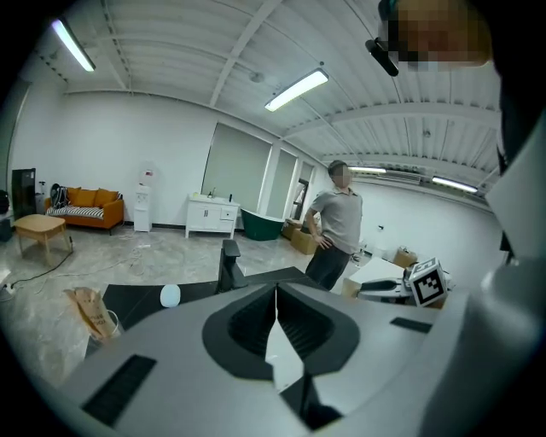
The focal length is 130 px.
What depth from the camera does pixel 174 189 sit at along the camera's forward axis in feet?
7.419

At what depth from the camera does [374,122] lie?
162.7cm

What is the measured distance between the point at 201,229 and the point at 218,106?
2559 millimetres

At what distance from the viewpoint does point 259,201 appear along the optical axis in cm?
357.7

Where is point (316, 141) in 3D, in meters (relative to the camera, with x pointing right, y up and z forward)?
(1.178, 2.120, 3.086)

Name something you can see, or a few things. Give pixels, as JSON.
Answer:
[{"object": "paper bag", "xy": [96, 313]}]

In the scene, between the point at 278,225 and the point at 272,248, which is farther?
the point at 278,225

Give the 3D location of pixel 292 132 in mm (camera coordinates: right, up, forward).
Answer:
(453, 2097, 2757)

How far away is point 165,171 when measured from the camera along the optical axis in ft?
6.781

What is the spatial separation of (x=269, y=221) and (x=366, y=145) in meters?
3.042

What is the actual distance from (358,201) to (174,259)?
7.585 ft

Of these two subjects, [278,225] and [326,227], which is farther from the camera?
[278,225]

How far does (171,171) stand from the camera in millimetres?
2129

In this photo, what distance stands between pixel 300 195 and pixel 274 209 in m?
1.190

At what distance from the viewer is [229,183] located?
2983mm

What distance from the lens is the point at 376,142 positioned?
2.132 meters

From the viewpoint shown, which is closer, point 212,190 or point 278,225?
point 212,190

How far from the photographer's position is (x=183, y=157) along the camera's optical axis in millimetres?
2199
